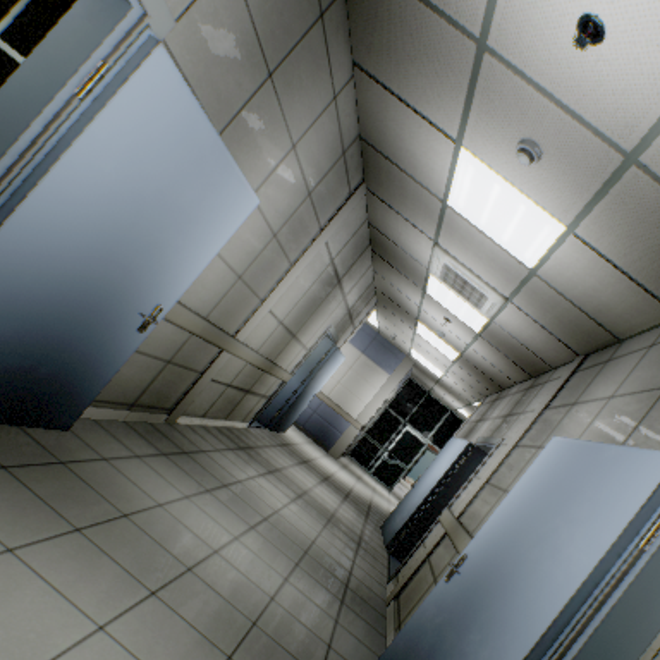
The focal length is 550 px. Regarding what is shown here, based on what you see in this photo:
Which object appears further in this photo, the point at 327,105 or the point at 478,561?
the point at 327,105

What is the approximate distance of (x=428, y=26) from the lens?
3315 millimetres

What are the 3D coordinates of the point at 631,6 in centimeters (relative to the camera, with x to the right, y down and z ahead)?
(121, -127, 226)

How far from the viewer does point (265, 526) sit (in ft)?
16.2

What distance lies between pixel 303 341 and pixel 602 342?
4.61 metres

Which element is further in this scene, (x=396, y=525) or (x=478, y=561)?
(x=396, y=525)

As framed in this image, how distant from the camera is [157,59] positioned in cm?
267

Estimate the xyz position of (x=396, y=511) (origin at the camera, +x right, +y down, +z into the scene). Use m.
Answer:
(1.13, 3.08, 8.91)

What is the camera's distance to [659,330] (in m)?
3.92

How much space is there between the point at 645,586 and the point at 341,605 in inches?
119

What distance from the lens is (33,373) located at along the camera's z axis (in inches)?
128

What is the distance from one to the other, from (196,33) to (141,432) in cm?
330

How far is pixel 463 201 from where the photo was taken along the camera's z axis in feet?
15.6

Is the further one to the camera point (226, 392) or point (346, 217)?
point (226, 392)

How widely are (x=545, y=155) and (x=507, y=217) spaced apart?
0.99m

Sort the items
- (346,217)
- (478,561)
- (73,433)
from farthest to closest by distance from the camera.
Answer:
(346,217) → (73,433) → (478,561)

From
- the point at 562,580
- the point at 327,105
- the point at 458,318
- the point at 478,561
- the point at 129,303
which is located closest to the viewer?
the point at 562,580

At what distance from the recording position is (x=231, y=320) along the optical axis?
220 inches

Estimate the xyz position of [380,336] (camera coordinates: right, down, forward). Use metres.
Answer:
(1.39, 0.23, 14.59)

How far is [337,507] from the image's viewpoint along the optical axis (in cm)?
821

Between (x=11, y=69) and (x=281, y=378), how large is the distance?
482 cm

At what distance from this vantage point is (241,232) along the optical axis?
4.60 metres

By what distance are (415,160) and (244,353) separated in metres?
2.88
